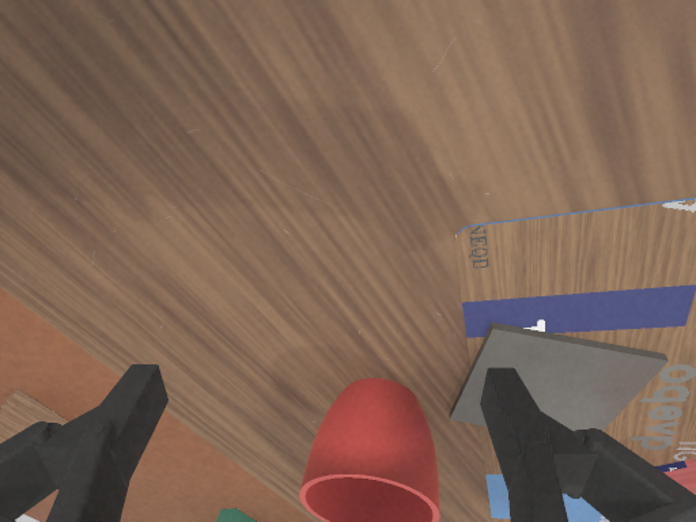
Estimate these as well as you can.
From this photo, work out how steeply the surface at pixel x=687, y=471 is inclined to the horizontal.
~90°

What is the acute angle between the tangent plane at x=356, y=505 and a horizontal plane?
~88°

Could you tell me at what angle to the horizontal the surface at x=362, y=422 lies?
~82°

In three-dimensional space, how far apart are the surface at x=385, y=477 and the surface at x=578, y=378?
~4.2 in

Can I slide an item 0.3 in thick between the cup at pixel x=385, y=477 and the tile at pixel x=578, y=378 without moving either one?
Yes

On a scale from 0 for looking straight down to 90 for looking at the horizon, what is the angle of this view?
~40°

